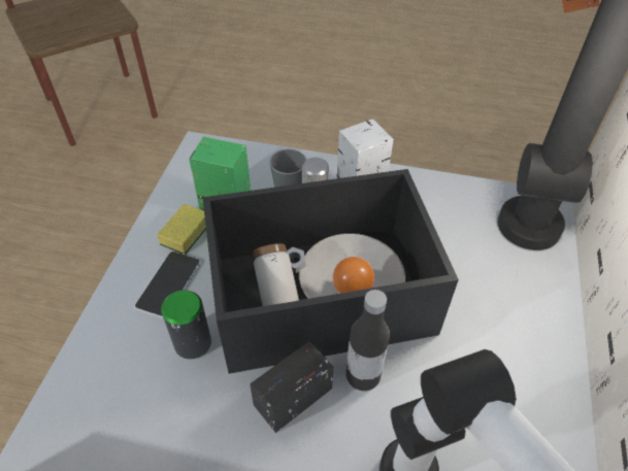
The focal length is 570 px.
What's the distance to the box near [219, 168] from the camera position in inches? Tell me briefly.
Somewhere near 42.4 inches.
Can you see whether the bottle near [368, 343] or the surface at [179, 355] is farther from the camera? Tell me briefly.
The surface at [179, 355], it's more distant.
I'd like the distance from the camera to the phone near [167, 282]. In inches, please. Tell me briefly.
Its depth is about 42.5 inches.
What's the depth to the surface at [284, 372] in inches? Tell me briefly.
34.8 inches or so.
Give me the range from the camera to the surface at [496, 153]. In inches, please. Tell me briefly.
The camera is 98.0 inches from the surface at [496, 153].
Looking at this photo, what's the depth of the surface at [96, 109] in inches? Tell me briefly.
About 104.7 inches from the camera.
